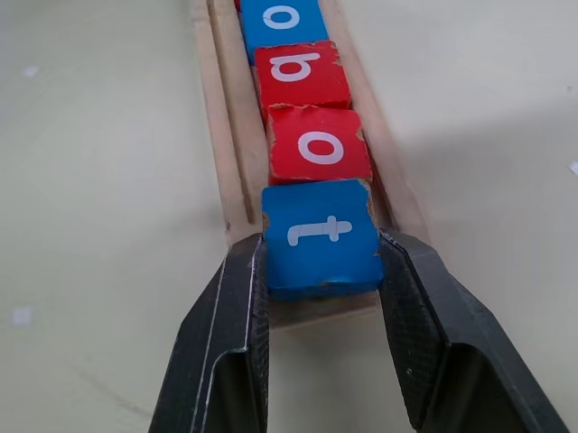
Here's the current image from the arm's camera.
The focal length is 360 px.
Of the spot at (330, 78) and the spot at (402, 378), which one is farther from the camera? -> the spot at (330, 78)
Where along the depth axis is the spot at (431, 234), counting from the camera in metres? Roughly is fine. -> 0.11 m
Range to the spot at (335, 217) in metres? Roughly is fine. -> 0.09 m
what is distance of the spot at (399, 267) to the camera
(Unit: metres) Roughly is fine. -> 0.08 m
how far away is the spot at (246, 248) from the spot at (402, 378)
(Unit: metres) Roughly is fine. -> 0.04 m
